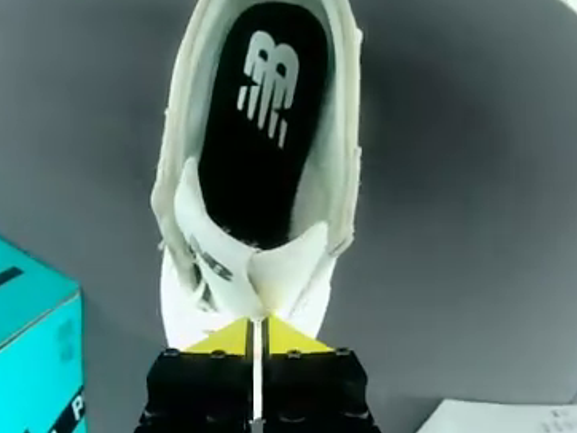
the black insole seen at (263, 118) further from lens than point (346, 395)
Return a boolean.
True
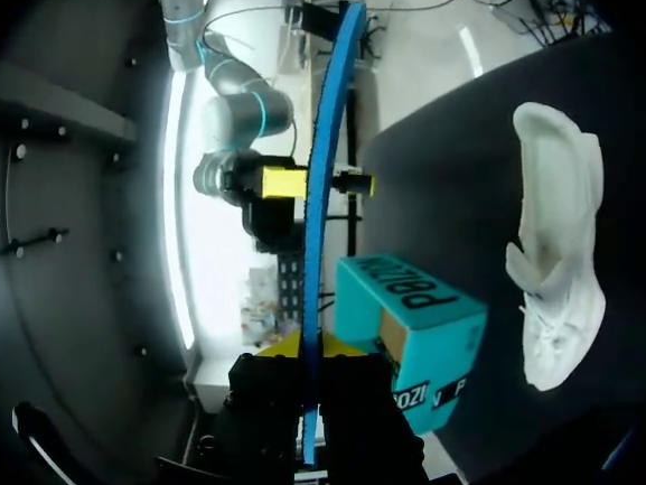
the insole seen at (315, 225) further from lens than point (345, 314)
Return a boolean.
False
